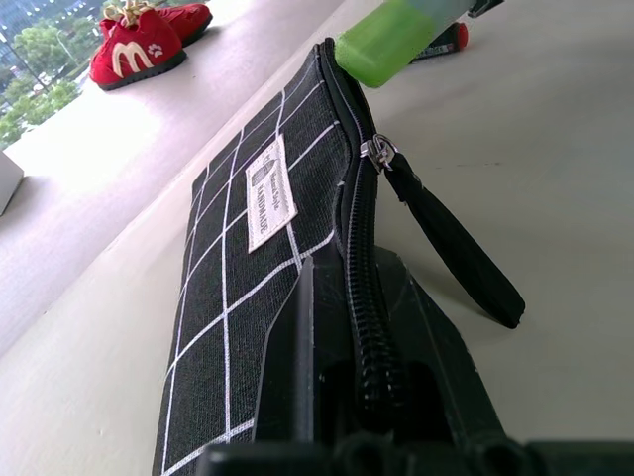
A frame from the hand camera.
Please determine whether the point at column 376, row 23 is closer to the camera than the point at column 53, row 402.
Yes.
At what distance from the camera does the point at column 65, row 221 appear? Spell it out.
Thirty-two centimetres.
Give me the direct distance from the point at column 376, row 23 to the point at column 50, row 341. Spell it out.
Twenty-four centimetres.
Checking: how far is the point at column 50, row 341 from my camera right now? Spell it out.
Twenty-two centimetres.
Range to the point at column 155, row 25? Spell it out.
Forty-eight centimetres.
